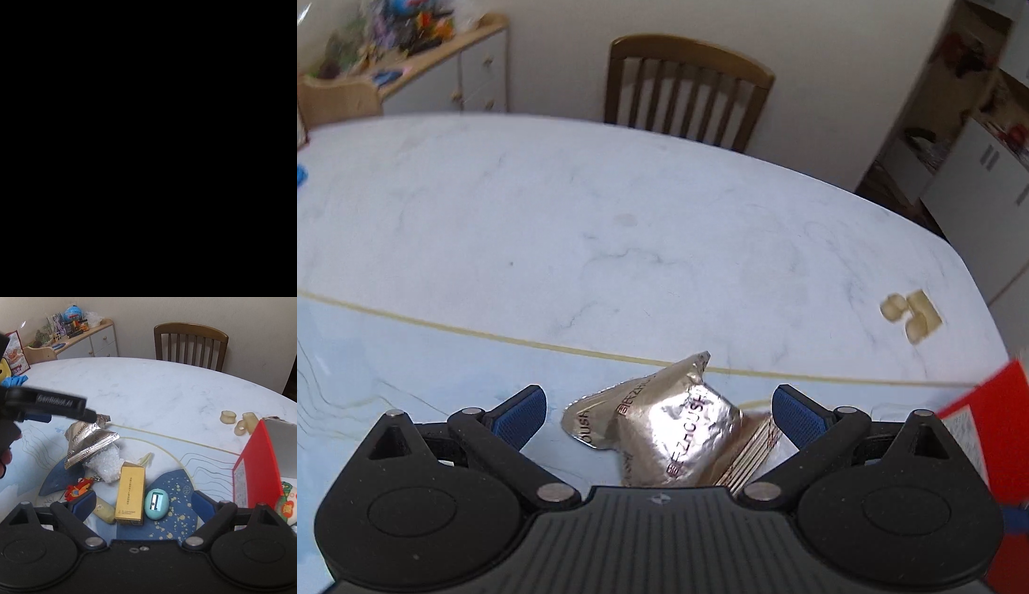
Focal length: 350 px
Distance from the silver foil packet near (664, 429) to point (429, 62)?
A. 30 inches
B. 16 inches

A

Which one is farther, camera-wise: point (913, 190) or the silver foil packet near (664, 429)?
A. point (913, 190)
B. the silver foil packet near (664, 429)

A

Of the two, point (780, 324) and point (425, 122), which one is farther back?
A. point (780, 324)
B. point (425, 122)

B

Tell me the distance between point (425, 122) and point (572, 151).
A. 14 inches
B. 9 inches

B

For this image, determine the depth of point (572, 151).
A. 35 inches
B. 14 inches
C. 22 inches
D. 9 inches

B

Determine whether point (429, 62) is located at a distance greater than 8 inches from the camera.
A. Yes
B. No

A

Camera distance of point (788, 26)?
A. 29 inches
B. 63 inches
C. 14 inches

A

